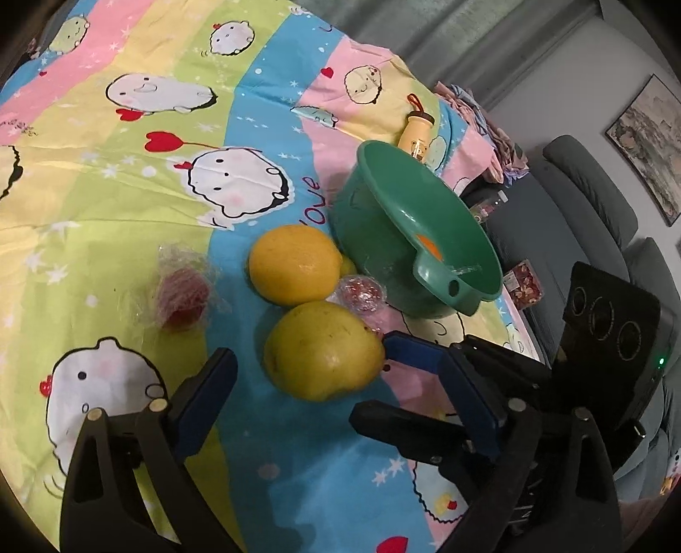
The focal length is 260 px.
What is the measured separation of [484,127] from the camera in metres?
0.632

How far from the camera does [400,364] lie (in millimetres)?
195

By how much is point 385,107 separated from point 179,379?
0.587m

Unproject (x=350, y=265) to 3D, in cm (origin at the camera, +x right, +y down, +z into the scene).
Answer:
(0.7, -1.1, 21.2)

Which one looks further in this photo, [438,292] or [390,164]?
[390,164]

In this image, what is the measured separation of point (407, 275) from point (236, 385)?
5.41 inches

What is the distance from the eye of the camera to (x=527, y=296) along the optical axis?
23.93 inches

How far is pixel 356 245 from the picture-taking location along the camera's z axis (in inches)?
8.40

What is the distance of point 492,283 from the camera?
24.9cm

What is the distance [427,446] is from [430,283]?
0.355 ft

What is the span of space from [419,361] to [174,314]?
13.8 centimetres

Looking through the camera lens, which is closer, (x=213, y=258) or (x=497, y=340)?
(x=213, y=258)

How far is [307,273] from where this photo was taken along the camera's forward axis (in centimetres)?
14.7

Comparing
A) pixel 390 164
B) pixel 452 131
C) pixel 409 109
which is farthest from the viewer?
pixel 452 131

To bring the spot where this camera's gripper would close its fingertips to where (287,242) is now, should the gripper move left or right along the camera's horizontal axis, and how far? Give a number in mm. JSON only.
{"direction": "left", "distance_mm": 30}

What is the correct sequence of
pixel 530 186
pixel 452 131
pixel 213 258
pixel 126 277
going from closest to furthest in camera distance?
pixel 126 277
pixel 213 258
pixel 452 131
pixel 530 186

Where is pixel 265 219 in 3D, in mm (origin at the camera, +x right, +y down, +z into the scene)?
(-62, -48, 203)

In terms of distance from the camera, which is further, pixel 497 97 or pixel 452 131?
pixel 497 97

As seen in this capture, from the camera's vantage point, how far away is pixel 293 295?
0.489ft

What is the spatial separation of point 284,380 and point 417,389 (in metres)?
0.122

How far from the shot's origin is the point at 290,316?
12.7 cm

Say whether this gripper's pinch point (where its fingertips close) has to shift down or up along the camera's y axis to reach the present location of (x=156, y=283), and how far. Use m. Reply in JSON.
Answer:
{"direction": "up", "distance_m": 0.032}

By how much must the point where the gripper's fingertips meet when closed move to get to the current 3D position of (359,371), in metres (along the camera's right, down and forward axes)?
(0.009, 0.011, -0.009)

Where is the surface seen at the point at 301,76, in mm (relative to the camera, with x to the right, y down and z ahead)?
(-74, -370, 369)

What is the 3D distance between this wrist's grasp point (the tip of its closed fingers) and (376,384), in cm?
6.3

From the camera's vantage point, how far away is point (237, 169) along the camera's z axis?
0.217 m

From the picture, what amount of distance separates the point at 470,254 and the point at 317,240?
0.237 metres
